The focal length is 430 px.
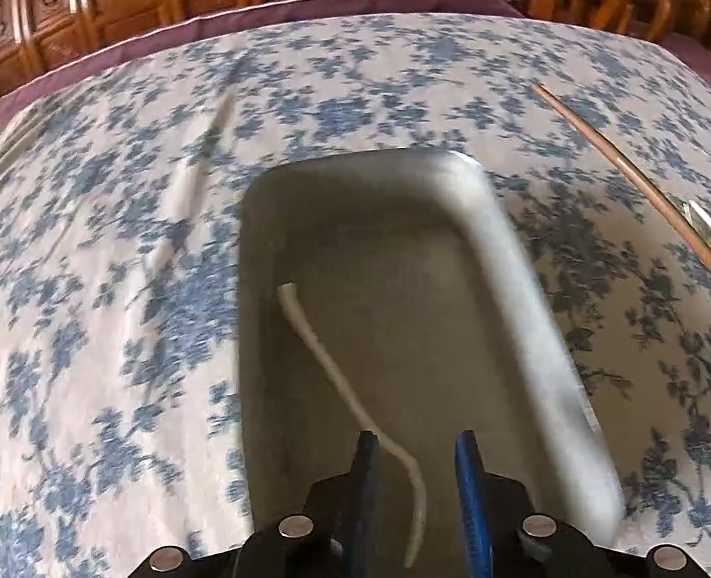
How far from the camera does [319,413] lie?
0.187 metres

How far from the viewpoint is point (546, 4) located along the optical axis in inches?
29.77

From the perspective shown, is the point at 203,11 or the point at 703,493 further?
the point at 203,11

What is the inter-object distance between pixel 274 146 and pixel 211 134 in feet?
0.222

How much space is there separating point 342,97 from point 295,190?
0.181 m

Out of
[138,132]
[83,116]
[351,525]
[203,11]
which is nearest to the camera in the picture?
[351,525]

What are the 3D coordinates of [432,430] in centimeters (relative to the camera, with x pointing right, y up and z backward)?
(3.4, -6.3, -18.2)

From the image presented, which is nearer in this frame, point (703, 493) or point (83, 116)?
point (703, 493)

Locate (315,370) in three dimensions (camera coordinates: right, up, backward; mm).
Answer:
(-19, -38, -199)

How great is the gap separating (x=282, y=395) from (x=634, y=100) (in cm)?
46.8

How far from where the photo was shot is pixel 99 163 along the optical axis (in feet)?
1.094

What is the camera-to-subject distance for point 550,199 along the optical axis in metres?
0.271

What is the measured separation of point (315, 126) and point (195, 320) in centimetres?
18.7

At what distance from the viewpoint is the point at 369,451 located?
4.12 inches

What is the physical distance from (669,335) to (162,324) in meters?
0.293

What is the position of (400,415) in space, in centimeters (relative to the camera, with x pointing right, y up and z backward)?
(2.0, -5.7, -18.7)

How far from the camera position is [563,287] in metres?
0.226

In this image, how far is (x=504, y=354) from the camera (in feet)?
0.666

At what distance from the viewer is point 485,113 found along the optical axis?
1.104ft

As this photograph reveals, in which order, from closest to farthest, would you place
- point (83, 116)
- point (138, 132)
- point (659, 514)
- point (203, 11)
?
point (659, 514) → point (138, 132) → point (83, 116) → point (203, 11)

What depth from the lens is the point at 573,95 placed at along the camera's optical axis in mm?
368

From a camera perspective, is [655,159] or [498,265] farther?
[655,159]

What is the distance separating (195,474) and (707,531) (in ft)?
0.837
